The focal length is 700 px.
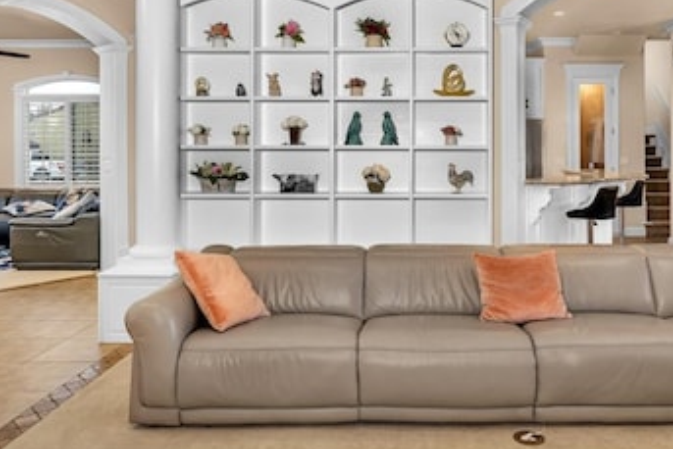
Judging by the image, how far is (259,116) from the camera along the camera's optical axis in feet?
17.8

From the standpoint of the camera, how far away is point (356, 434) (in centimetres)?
322

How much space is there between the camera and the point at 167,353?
3304mm

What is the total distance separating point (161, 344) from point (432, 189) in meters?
2.72

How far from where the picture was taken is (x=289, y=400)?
3.28 m

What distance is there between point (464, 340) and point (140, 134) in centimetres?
299

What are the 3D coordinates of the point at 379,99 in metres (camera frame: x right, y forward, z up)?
(0.33, 5.22, 0.95)

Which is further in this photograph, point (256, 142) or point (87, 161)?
point (87, 161)

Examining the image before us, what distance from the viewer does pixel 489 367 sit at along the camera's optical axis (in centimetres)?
317

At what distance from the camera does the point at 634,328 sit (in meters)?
3.29

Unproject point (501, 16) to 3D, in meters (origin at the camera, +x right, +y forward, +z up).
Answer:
(1.28, 5.22, 1.61)

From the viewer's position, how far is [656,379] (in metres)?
3.14

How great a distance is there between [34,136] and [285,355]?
931cm

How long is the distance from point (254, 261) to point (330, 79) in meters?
1.85

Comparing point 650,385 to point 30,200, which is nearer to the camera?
point 650,385

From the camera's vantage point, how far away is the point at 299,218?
548 cm

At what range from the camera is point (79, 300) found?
6533mm

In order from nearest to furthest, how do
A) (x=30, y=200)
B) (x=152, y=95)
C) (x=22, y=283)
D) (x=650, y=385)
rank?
1. (x=650, y=385)
2. (x=152, y=95)
3. (x=22, y=283)
4. (x=30, y=200)

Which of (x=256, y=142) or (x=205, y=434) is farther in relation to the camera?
(x=256, y=142)

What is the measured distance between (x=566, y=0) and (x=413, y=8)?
11.2 ft

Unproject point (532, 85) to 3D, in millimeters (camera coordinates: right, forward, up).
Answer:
(3033, 10407, 2150)

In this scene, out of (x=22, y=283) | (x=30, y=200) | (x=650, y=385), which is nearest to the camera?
(x=650, y=385)

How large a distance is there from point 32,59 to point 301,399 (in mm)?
9427
